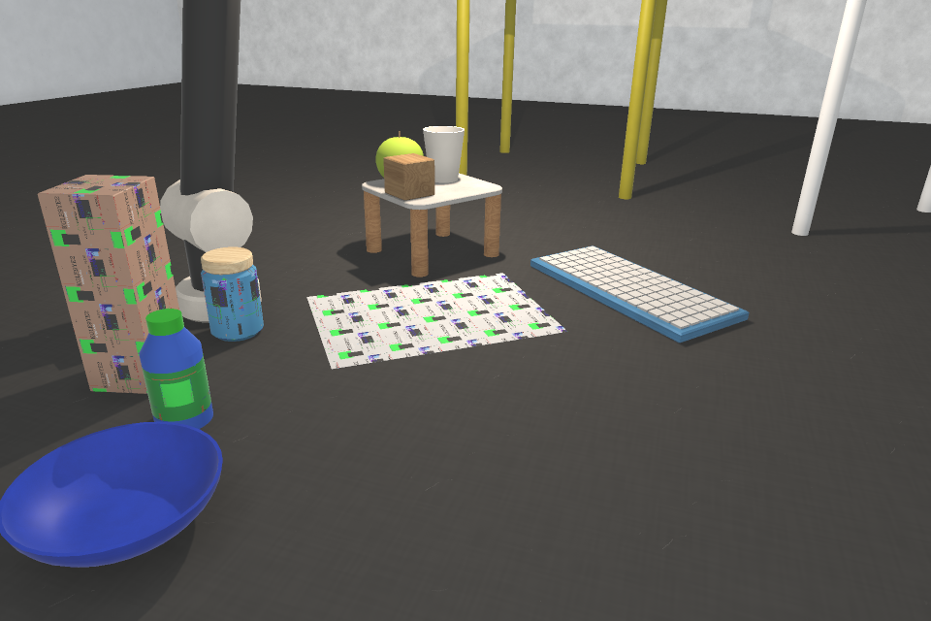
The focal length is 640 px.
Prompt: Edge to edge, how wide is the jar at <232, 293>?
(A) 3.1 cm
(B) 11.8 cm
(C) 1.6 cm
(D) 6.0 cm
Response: D

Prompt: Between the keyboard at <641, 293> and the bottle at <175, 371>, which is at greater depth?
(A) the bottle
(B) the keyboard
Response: B

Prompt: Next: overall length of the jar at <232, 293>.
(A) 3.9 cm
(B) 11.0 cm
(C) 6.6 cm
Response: B

